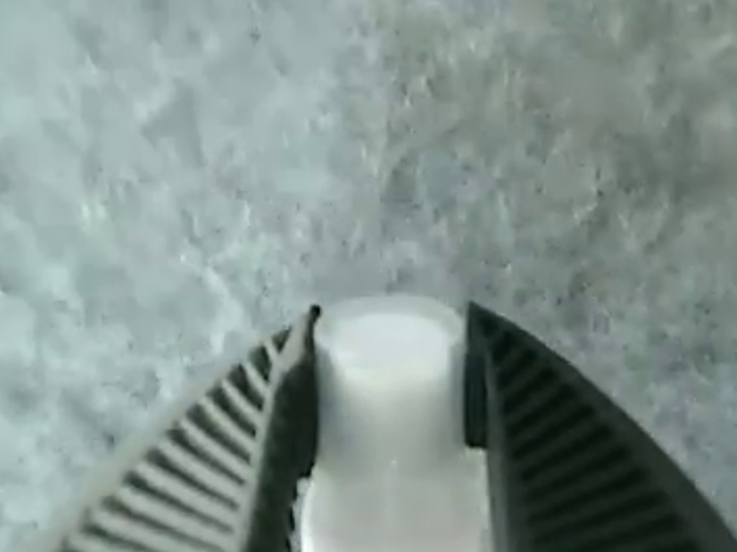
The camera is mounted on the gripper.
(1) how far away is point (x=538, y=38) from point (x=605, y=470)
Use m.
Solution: Around 0.123m, point to point.
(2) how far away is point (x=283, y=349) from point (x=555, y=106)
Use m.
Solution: Around 0.100m, point to point.
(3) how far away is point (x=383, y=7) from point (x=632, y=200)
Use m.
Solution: Around 0.069m, point to point.
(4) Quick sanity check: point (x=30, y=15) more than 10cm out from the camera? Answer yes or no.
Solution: yes
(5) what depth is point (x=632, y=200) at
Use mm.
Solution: Close to 196mm.
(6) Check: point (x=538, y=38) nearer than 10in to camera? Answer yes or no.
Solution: yes
